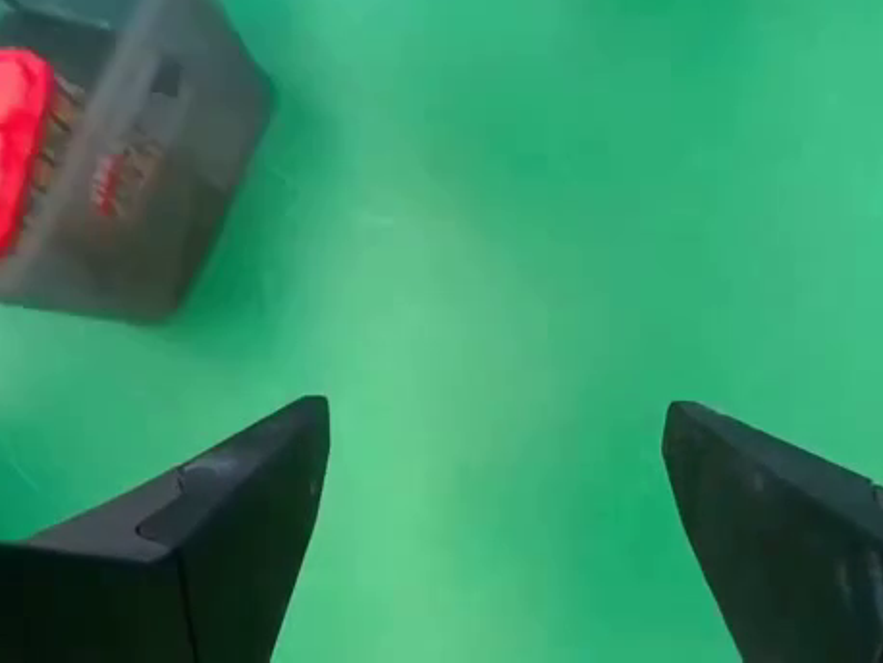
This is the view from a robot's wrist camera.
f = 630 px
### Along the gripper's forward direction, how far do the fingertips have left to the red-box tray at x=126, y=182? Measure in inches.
approx. 4.5 in

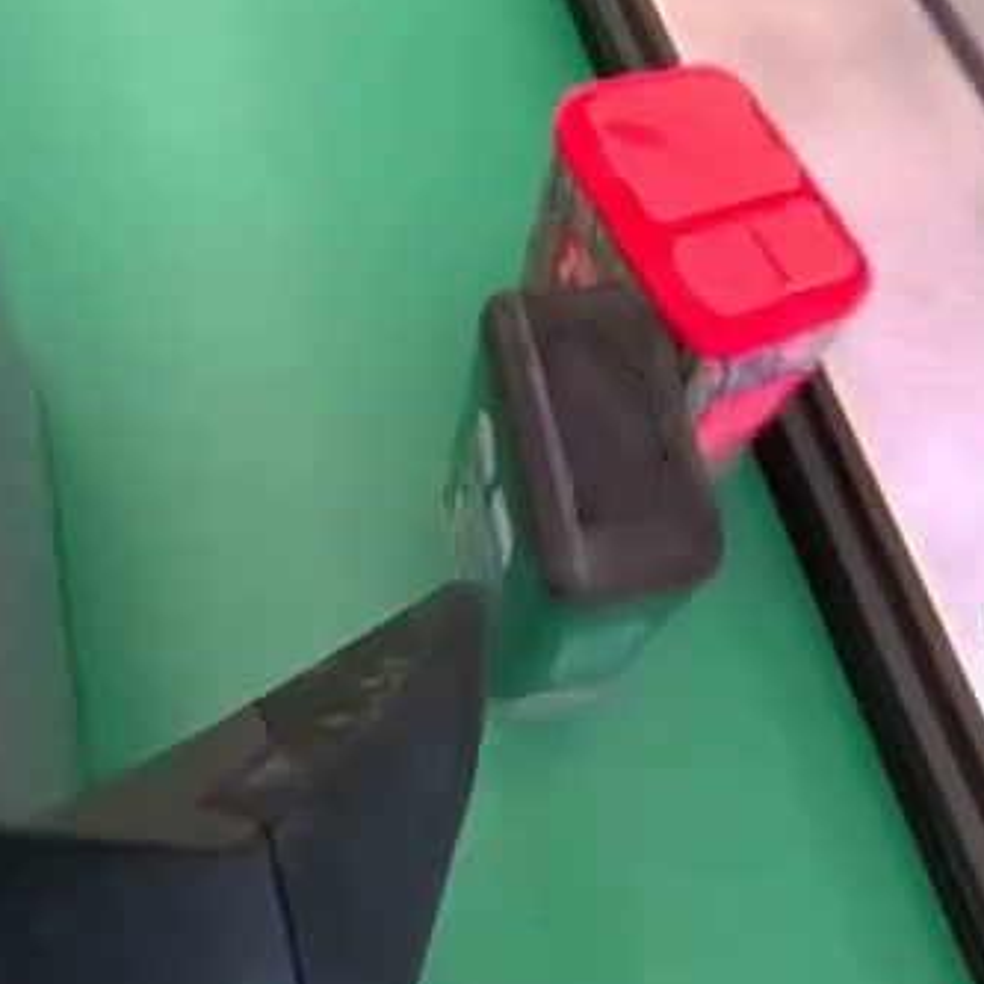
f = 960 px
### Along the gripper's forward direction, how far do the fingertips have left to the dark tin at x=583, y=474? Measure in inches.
approx. 2.1 in

